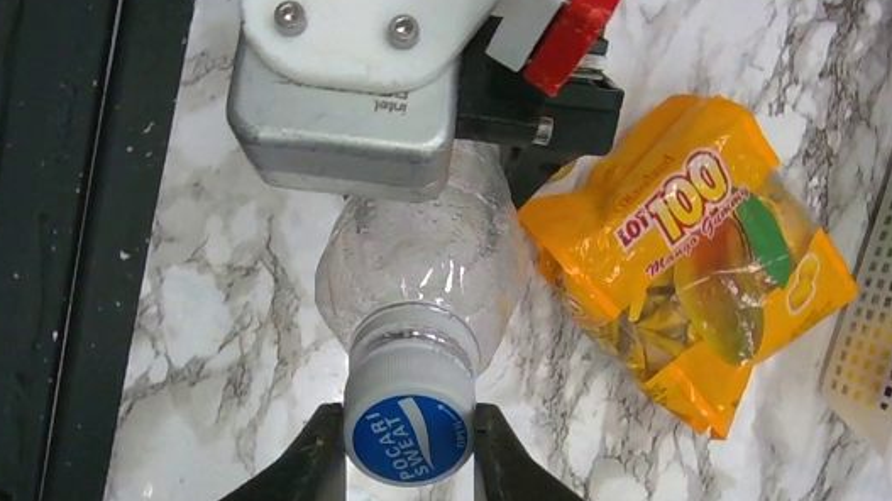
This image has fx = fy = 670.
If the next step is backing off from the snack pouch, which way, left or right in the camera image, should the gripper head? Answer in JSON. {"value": "left"}
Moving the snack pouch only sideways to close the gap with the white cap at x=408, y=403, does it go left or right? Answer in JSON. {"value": "left"}
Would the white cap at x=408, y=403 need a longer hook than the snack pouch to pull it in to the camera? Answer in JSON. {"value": "no"}
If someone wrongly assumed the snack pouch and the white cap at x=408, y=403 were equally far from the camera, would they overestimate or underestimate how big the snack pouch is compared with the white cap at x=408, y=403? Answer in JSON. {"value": "underestimate"}
